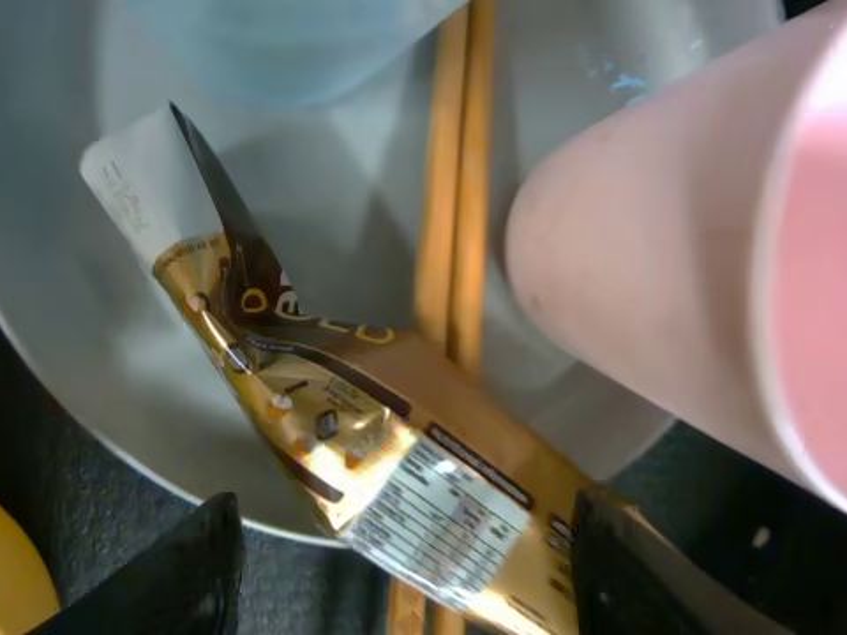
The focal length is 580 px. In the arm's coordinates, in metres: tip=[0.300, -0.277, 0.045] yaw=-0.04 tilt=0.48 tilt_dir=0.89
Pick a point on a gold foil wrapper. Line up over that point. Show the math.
Gold foil wrapper: at (376, 433)
Where the gripper would land: (390, 501)
Offset right in the image ≈ -0.003 m
Offset up in the image ≈ 0.013 m
Image right, in the arm's axes = (cos(yaw), sin(yaw)) = (cos(-0.04), sin(-0.04)) = (0.999, -0.040)
Image up, in the arm's axes = (-sin(yaw), cos(yaw)) = (0.040, 0.999)
Move = offset right × image right + offset up × image up = -0.003 × (0.999, -0.040) + 0.013 × (0.040, 0.999) = (-0.002, 0.013) m
Goal = tip + move = (0.300, -0.277) + (-0.002, 0.013) = (0.298, -0.264) m
Length of the move = √((-0.002)² + 0.013²) = 0.013 m
Already lined up (within 0.02 m)? 0.013 < 0.02, so yes
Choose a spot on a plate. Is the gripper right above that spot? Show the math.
Plate: at (39, 298)
Where the gripper would land: (390, 501)
Offset right in the image ≈ -0.063 m
Offset up in the image ≈ 0.035 m
Image right, in the arm's axes = (cos(yaw), sin(yaw)) = (cos(-0.04), sin(-0.04)) = (0.999, -0.040)
Image up, in the arm's axes = (-sin(yaw), cos(yaw)) = (0.040, 0.999)
Move = offset right × image right + offset up × image up = -0.063 × (0.999, -0.040) + 0.035 × (0.040, 0.999) = (-0.062, 0.037) m
Goal = tip + move = (0.300, -0.277) + (-0.062, 0.037) = (0.238, -0.240) m
Length of the move = √((-0.062)² + 0.037²) = 0.072 m
Lined up (within 0.02 m)? 0.072 ≥ 0.02, so no
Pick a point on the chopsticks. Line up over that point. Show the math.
Chopsticks: at (454, 214)
Where the gripper would land: (390, 501)
Offset right in the image ≈ 0.023 m
Offset up in the image ≈ 0.055 m
Image right, in the arm's axes = (cos(yaw), sin(yaw)) = (cos(-0.04), sin(-0.04)) = (0.999, -0.040)
Image up, in the arm's axes = (-sin(yaw), cos(yaw)) = (0.040, 0.999)
Move = offset right × image right + offset up × image up = 0.023 × (0.999, -0.040) + 0.055 × (0.040, 0.999) = (0.025, 0.054) m
Goal = tip + move = (0.300, -0.277) + (0.025, 0.054) = (0.325, -0.223) m
Length of the move = √(0.025² + 0.054²) = 0.060 m
Already lined up (within 0.02 m)? 0.060 ≥ 0.02, so no
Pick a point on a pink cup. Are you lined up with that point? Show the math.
Pink cup: at (694, 265)
Where the gripper would land: (390, 501)
Offset right in the image ≈ 0.030 m
Offset up in the image ≈ 0.043 m
Image right, in the arm's axes = (cos(yaw), sin(yaw)) = (cos(-0.04), sin(-0.04)) = (0.999, -0.040)
Image up, in the arm's axes = (-sin(yaw), cos(yaw)) = (0.040, 0.999)
Move = offset right × image right + offset up × image up = 0.030 × (0.999, -0.040) + 0.043 × (0.040, 0.999) = (0.032, 0.042) m
Goal = tip + move = (0.300, -0.277) + (0.032, 0.042) = (0.332, -0.235) m
Length of the move = √(0.032² + 0.042²) = 0.053 m
Lined up (within 0.02 m)? 0.053 ≥ 0.02, so no
